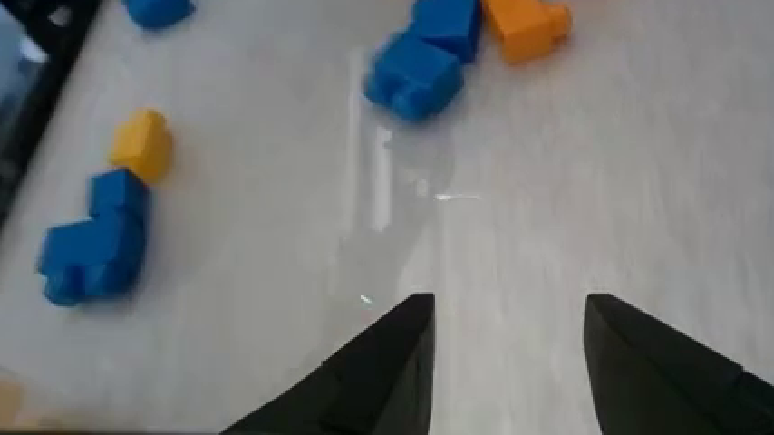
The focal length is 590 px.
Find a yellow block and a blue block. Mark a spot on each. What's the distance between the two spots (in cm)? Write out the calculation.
Yellow block: at (140, 151), depth: about 46.8 cm
Blue block: at (446, 13), depth: about 47.8 cm
Offset across the image: about 27.1 cm
Depth offset = 47.8 - 46.8 = 1.0 cm
Total distance = sqrt(offset across the image^2 + depth offset^2) = sqrt(27.1^2 + 1.0^2) = 27.1 cm
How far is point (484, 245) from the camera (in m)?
0.400
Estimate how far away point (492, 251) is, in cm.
39.7
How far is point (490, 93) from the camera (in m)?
0.468
